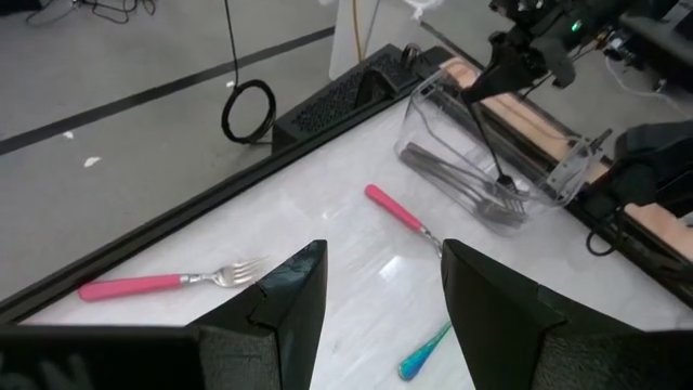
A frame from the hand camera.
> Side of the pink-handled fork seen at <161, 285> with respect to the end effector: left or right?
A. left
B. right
A.
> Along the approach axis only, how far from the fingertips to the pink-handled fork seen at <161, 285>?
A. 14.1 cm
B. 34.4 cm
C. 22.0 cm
C.
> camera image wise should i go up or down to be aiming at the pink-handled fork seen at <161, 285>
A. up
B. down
B.
